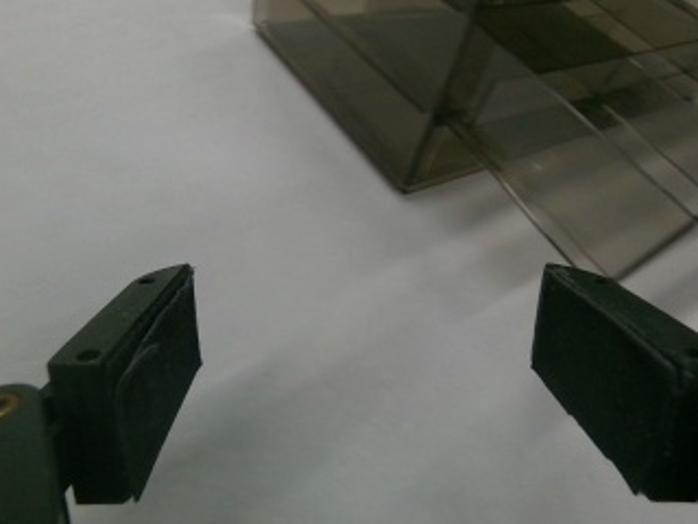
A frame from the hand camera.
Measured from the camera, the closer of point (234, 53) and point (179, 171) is point (179, 171).
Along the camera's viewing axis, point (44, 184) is 149 mm out.
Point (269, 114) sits 198 mm from the camera.
